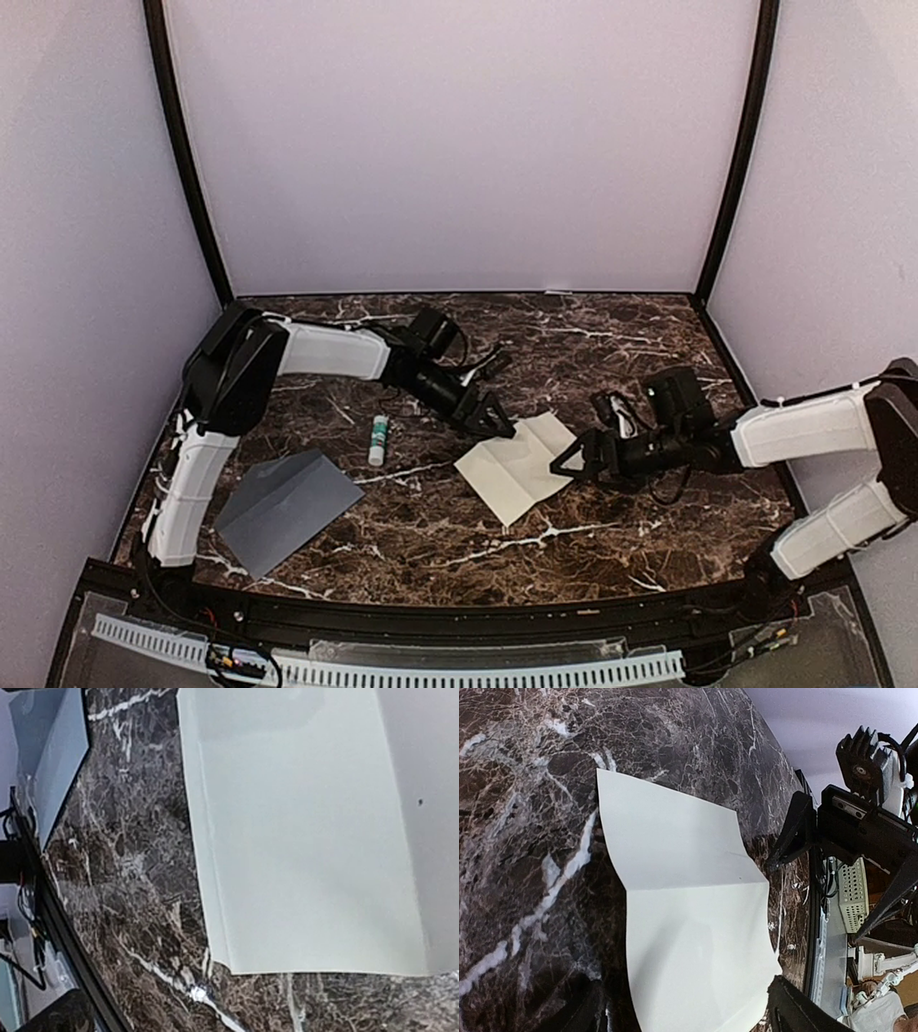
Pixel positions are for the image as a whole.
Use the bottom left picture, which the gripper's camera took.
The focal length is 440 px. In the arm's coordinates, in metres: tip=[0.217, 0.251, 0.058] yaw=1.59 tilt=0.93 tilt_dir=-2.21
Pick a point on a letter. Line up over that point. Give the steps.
Letter: at (434, 743)
Going straight down, the gripper lands at: (398, 969)
Offset right in the picture ≈ 0.013 m
Offset up in the picture ≈ 0.069 m
Picture right, in the arm's axes = (cos(yaw), sin(yaw)) = (cos(1.59), sin(1.59)) = (-0.019, 1.000)
Picture up, in the arm's axes = (-sin(yaw), cos(yaw)) = (-1.000, -0.019)
Move = offset right × picture right + offset up × picture up = 0.013 × (-0.019, 1.000) + 0.069 × (-1.000, -0.019) = (-0.069, 0.012) m
Target = tip + move = (0.217, 0.251) + (-0.069, 0.012) = (0.148, 0.263) m
Distance to move = √((-0.069)² + 0.012²) = 0.070 m
Lined up before the move (within 0.02 m)? 0.070 ≥ 0.02, so no
